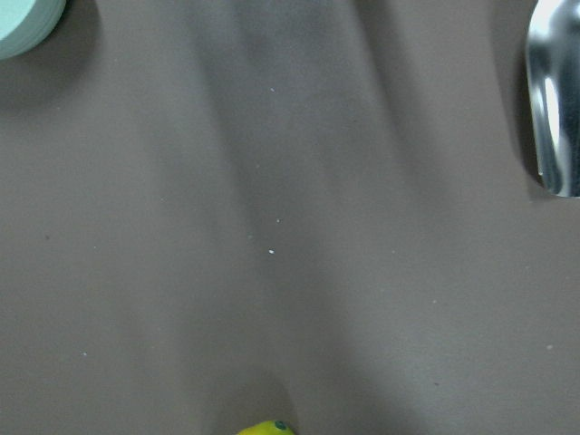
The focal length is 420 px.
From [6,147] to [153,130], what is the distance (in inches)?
4.84

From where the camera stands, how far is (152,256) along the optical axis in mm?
320

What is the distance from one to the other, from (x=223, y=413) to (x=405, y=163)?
228 millimetres

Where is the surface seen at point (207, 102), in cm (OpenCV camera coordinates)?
(-6.2, -8.5, 31.5)

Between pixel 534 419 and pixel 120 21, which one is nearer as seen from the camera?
pixel 534 419

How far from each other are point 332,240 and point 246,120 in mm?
109

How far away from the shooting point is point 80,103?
326 millimetres

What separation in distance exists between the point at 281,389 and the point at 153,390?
0.099 metres

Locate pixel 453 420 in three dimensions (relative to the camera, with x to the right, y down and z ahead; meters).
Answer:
(0.115, 0.145, 0.295)

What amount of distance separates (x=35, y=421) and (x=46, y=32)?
11.90 inches

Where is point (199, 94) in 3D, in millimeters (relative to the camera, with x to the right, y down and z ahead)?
(-69, -91, 315)

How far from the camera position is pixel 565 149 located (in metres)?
0.269

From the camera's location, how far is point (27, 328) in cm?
33.2

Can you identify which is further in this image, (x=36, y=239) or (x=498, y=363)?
(x=36, y=239)

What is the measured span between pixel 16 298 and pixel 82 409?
0.335ft

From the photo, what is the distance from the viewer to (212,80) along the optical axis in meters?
0.314

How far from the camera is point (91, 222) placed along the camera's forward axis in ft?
1.066

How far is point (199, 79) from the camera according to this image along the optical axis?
0.315 metres

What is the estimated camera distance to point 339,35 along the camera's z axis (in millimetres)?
304

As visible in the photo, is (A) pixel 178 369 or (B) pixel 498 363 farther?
(A) pixel 178 369

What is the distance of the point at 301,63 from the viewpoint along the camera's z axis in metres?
0.307
